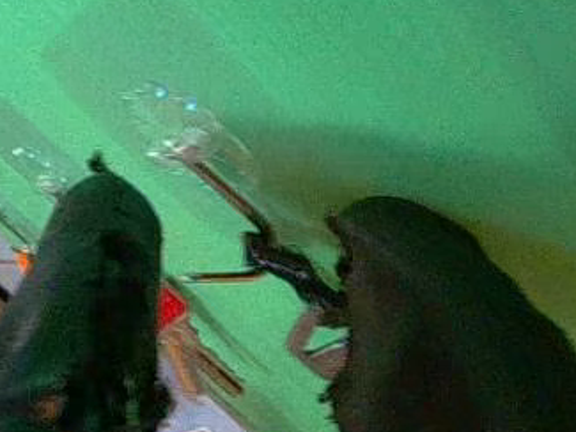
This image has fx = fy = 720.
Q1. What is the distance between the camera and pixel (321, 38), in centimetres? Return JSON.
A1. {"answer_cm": 8.1}

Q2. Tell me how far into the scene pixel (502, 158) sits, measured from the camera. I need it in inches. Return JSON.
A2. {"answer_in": 3.2}

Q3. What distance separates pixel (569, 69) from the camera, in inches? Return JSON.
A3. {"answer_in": 2.7}

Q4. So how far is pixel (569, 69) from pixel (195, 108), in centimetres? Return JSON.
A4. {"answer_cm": 5.7}

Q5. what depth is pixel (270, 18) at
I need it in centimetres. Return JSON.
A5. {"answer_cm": 8.2}

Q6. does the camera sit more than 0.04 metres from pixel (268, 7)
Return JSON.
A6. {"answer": true}

